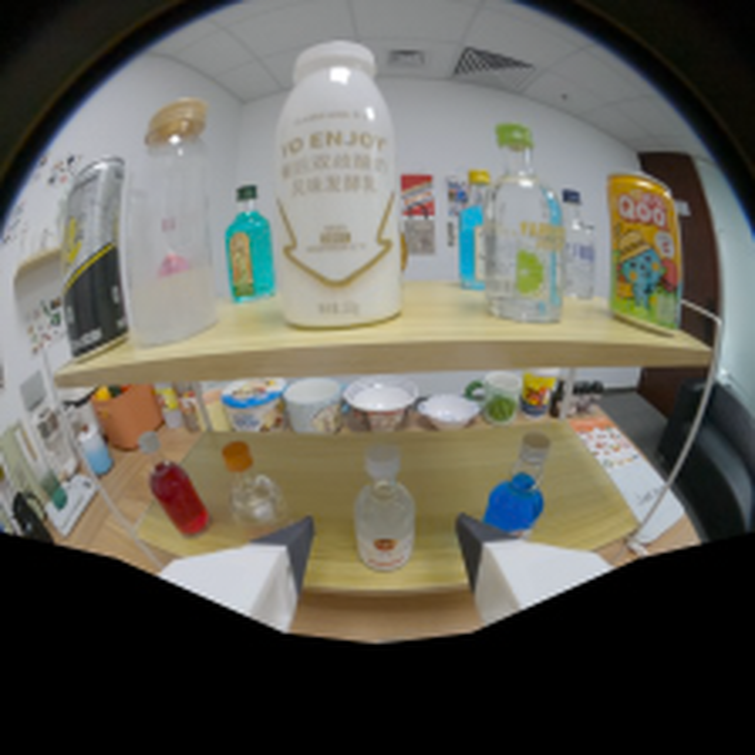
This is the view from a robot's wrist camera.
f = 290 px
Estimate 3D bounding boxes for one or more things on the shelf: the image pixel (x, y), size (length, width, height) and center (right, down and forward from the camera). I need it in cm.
clear glass bottle: [382, 514]; [3.7, 2.4, 9.9]; [0.4, 8.9, 16.4] cm
clear glass bottle: [254, 497]; [3.5, 1.9, 9.7]; [-7.7, 9.1, 17.2] cm

